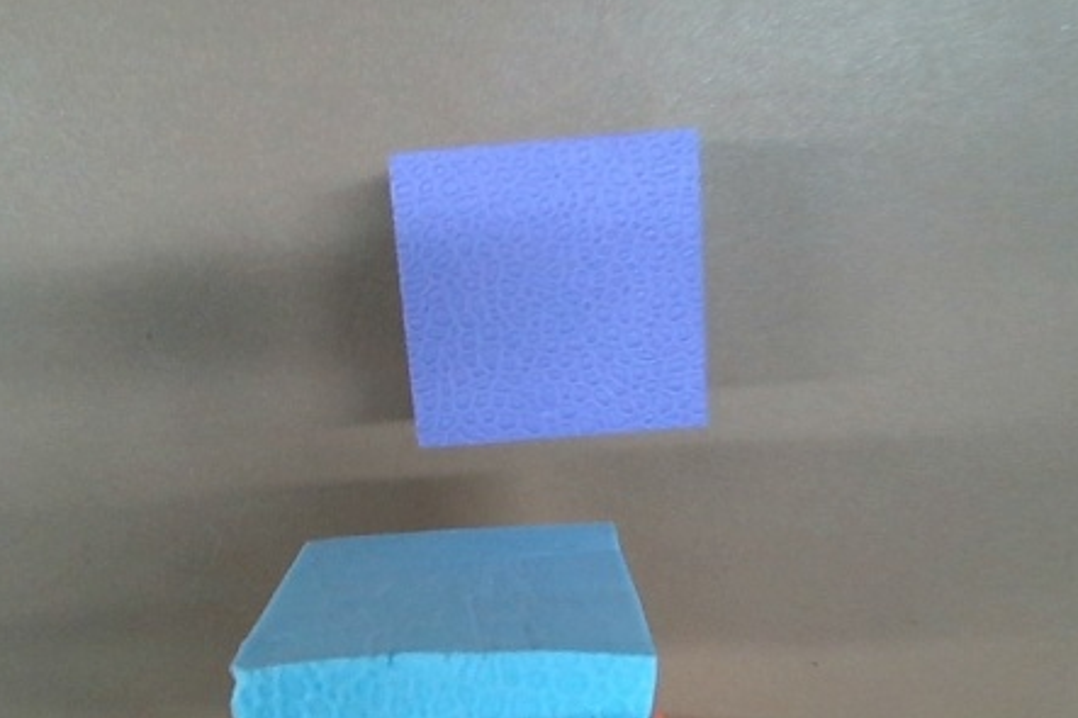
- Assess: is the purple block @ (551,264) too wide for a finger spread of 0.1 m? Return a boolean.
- false
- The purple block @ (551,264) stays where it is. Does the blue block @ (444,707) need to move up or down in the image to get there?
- up
